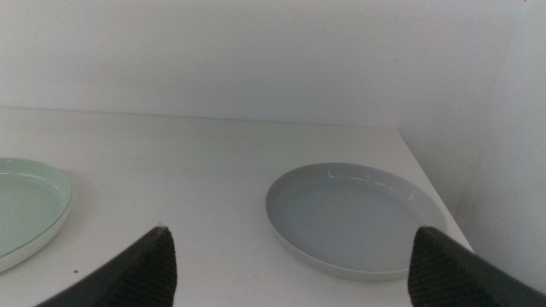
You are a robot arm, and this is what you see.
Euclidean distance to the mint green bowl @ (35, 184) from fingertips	40.8 centimetres
